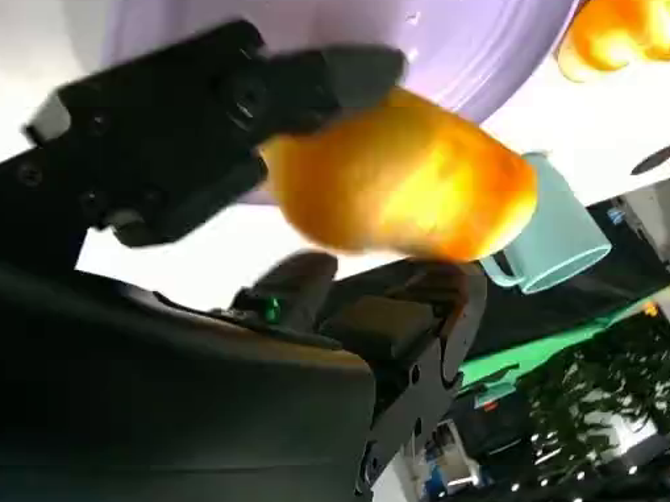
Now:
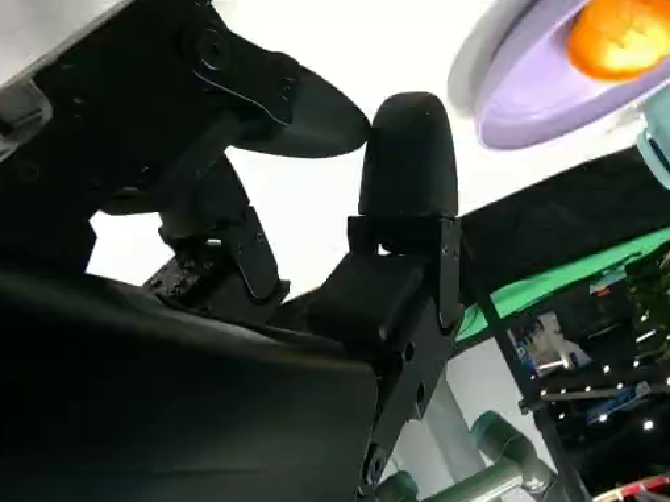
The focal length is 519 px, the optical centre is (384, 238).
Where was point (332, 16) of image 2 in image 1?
out of view
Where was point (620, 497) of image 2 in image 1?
out of view
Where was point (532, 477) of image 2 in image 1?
out of view
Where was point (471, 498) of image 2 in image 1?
out of view
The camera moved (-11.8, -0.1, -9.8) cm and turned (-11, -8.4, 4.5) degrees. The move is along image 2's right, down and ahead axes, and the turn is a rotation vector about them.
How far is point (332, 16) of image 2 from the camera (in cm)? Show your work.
Match in image 1: out of view, so can't triangulate
Estimated depth ≈ 20.9 cm
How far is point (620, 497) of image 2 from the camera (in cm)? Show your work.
Match in image 1: out of view, so can't triangulate
Estimated depth ≈ 449.2 cm
